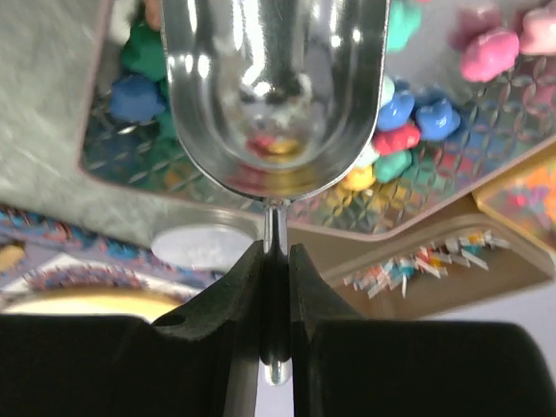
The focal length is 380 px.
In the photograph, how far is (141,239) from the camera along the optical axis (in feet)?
1.016

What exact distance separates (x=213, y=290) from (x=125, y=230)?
0.225 metres

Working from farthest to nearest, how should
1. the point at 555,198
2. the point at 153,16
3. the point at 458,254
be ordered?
the point at 458,254
the point at 555,198
the point at 153,16

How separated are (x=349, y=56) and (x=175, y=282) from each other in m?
0.334

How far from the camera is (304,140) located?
4.85 inches

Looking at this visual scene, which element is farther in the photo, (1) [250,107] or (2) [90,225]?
(2) [90,225]

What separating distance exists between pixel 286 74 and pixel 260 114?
15mm

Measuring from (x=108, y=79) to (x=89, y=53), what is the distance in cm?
1.6

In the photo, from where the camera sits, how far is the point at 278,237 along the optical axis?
12.6 cm

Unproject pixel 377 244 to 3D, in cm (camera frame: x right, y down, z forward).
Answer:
(6.4, 2.3, 24.4)

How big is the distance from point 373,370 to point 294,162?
3.86 inches

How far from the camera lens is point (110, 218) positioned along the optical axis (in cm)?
27.8

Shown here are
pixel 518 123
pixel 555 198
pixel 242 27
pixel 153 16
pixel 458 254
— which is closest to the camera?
pixel 242 27

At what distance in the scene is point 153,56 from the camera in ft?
0.483

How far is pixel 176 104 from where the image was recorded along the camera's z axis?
0.118 meters

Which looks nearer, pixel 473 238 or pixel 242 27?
pixel 242 27

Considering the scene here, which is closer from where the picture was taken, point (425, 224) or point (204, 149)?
point (204, 149)

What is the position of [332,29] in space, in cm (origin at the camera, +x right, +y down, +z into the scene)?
(1.6, -5.4, 11.2)

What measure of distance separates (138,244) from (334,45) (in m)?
0.254

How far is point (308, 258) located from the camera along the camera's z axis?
0.121m

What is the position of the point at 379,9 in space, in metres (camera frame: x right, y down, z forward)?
(0.029, -0.058, 0.108)

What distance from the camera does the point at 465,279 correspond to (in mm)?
370

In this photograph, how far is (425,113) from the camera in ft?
0.620
